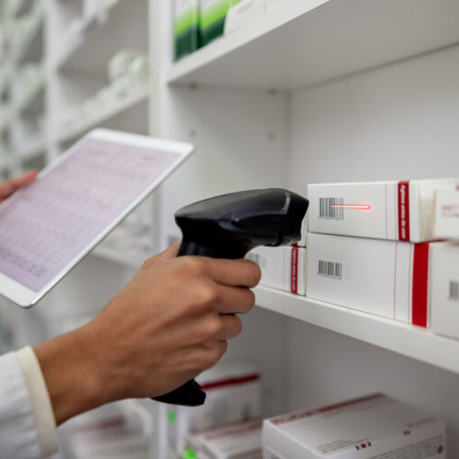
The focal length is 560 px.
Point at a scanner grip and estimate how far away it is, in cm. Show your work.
Location: (215, 252)
Endpoints: (181, 404), (215, 241)
Size in pixels = sqrt((215 - 181)^2 + (404 - 241)^2) = 167 px
True size: about 10.9 cm
Depth = focal length * true size / size in pixels = 560 * 10.9 / 167 = 36.6 cm
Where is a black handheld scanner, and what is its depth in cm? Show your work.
Location: (235, 240)
Endpoints: (156, 400), (260, 190)
Size in pixels = sqrt((260 - 156)^2 + (400 - 190)^2) = 234 px
True size: about 14.3 cm
Depth = focal length * true size / size in pixels = 560 * 14.3 / 234 = 34.2 cm
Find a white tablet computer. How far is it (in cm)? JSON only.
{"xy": [64, 213], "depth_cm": 55.1}
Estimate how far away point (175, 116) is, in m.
0.605
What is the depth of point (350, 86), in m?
0.568
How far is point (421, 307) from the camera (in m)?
0.334
